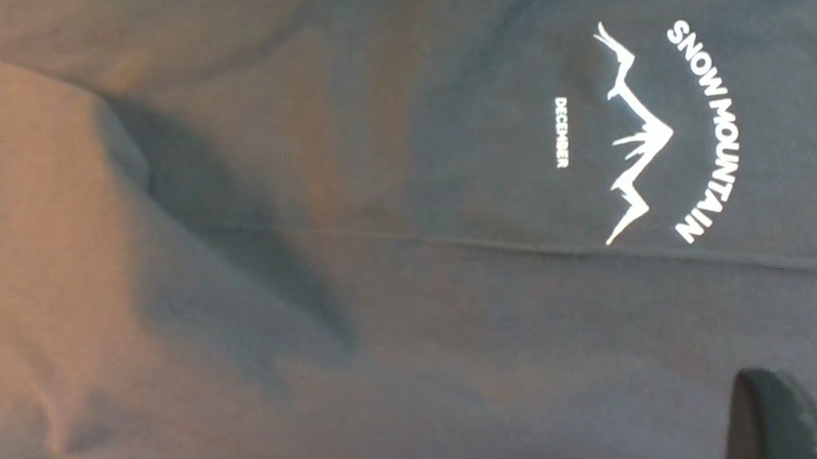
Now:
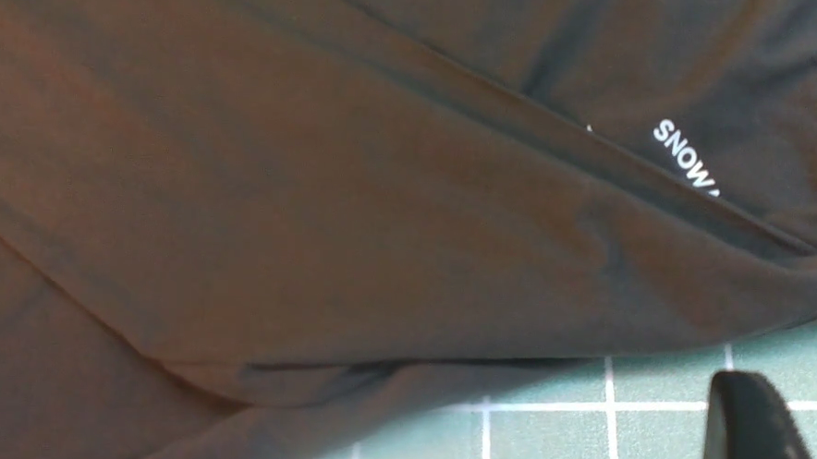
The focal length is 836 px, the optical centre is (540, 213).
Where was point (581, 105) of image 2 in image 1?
[592, 1]
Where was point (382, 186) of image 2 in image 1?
[377, 75]
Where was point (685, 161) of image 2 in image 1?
[699, 66]
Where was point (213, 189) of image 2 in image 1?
[197, 69]
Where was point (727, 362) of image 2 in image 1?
hidden
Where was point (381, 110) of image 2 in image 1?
out of view
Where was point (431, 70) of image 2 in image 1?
out of view
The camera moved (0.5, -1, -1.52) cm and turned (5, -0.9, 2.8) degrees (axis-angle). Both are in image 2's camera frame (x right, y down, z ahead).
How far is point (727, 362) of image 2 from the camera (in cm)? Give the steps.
In image 1: hidden, so can't triangulate
Depth by eye ~ 32.8 cm
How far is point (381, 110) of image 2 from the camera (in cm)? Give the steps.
In image 1: out of view, so can't triangulate
Depth by eye ~ 34.4 cm
